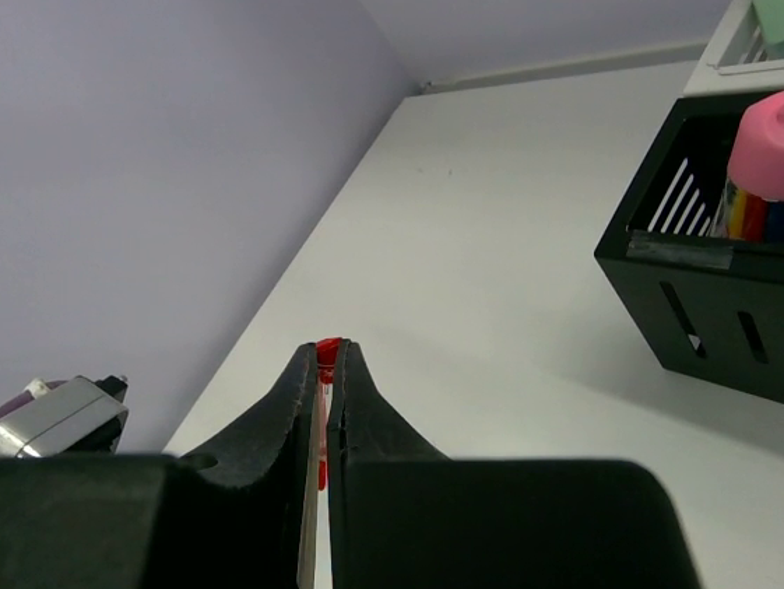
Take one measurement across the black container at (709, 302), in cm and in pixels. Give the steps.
Real size ≈ 15.9 cm
Opposite edges: (695, 98), (695, 377)
Size in the image = 377 − 98 = 279 px
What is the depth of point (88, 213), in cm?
60.5
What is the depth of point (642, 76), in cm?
51.7
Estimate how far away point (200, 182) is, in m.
0.671
